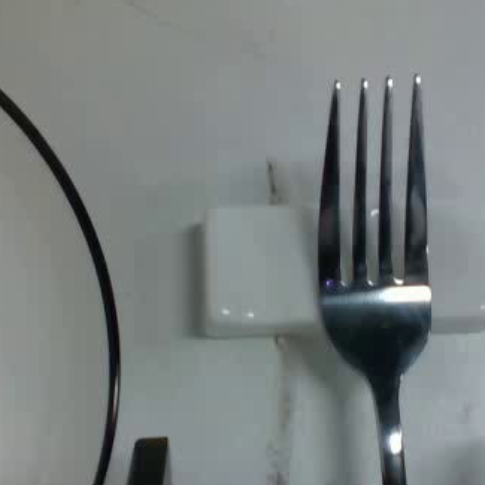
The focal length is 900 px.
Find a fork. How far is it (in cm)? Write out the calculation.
Pixel: (375, 318)
Opposite edges: (331, 341), (427, 336)
Span in pixels = sqrt((427 - 331)^2 + (341 - 336)^2) = 96 px
Real span ≈ 2.3 cm
Distance = focal length * real span / span in pixels = 900 * 2.3 / 96 = 21.6 cm
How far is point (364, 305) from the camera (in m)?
0.223
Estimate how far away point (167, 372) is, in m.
0.244
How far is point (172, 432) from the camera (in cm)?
24.1
